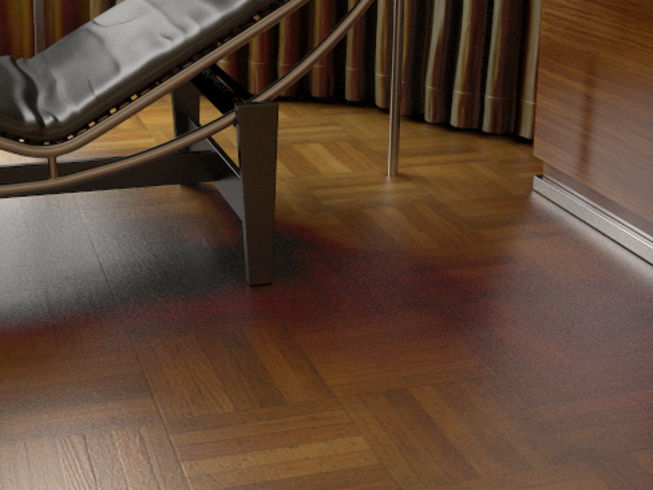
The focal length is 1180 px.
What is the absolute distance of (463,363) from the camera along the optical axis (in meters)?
1.91

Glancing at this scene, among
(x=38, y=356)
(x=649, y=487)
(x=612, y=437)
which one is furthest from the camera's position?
(x=38, y=356)

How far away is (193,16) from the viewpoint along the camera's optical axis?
6.95 ft

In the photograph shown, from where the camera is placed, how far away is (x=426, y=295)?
2.16 metres

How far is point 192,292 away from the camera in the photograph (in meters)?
2.14

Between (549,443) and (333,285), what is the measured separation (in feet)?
2.01

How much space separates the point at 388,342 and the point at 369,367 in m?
0.10

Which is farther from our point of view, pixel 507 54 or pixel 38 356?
pixel 507 54

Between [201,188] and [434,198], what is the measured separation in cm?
53

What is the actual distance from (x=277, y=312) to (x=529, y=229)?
67 cm

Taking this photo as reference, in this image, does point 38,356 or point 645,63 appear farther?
point 645,63

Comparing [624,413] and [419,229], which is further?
[419,229]

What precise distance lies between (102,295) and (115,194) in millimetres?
559

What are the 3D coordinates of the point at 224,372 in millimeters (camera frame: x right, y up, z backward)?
(-158, -194, -1860)

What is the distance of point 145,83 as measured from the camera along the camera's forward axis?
2018 millimetres

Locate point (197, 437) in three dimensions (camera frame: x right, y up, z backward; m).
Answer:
(-0.18, -0.26, -1.68)

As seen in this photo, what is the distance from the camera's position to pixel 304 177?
2.79 m

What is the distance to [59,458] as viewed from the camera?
162 cm

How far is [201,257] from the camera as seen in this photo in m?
2.30

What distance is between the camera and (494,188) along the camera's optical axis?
2747 mm

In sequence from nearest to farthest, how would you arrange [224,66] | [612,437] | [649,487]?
1. [649,487]
2. [612,437]
3. [224,66]

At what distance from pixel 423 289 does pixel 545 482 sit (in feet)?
2.08

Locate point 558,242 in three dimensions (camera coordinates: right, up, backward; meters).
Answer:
(0.47, 0.01, -2.42)
